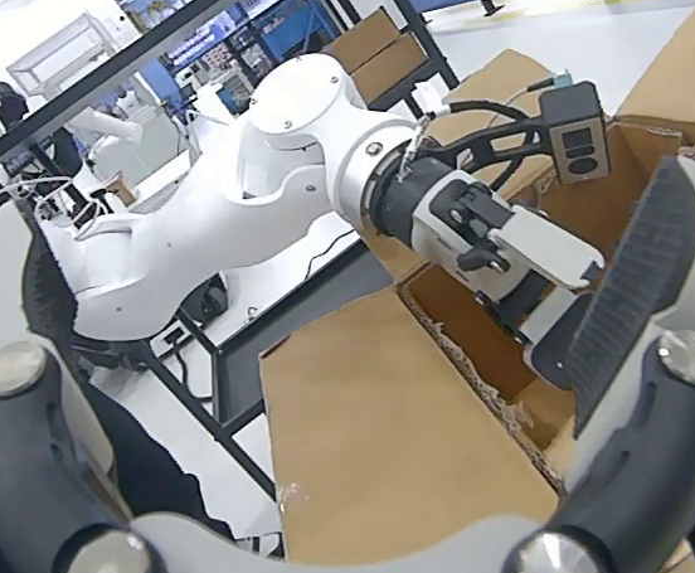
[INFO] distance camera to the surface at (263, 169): 420 millimeters.
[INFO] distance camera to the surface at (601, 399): 85 millimeters.
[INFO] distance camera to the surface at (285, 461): 378 millimeters.
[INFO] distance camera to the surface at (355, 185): 383 millimeters.
